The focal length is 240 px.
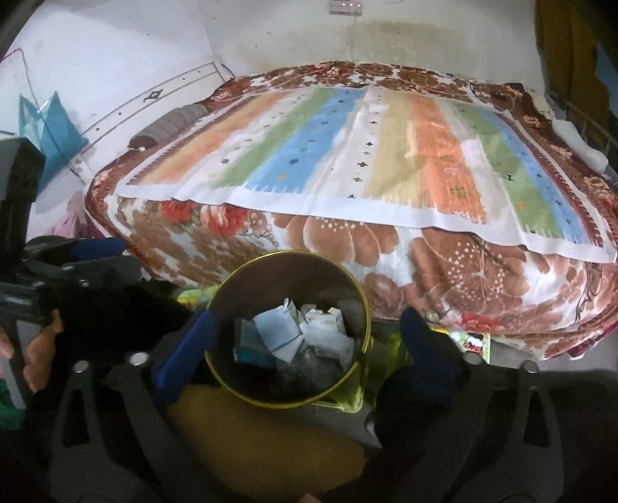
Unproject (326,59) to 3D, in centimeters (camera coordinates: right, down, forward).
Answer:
(10.9, -112.8, 106.4)

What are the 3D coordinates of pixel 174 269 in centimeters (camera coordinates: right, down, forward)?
(-46.8, 6.6, 73.7)

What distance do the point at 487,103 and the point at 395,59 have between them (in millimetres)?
562

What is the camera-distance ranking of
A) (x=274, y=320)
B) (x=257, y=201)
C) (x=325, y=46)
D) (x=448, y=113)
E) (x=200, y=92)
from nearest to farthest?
1. (x=257, y=201)
2. (x=274, y=320)
3. (x=448, y=113)
4. (x=325, y=46)
5. (x=200, y=92)

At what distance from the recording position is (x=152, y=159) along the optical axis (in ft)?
2.159

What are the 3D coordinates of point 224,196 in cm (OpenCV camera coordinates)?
(-16.0, -10.4, 42.2)

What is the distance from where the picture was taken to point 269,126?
0.652 metres

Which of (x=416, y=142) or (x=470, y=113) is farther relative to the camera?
(x=470, y=113)

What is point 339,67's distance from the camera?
1047mm

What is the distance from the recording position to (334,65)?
1.061m

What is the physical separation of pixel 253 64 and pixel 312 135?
1206mm

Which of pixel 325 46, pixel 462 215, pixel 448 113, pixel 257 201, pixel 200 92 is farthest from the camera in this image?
pixel 200 92

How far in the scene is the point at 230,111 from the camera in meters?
0.894

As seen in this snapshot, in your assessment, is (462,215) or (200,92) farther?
(200,92)

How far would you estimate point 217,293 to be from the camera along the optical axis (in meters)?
0.359

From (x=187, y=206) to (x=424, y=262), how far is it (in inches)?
17.91

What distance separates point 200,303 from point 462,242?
0.676m

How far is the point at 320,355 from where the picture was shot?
45.6 cm

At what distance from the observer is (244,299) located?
1.366ft

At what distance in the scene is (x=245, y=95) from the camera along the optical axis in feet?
3.505

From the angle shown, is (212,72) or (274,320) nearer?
(274,320)

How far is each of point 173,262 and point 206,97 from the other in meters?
1.157

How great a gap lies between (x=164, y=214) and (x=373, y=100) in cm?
75.0
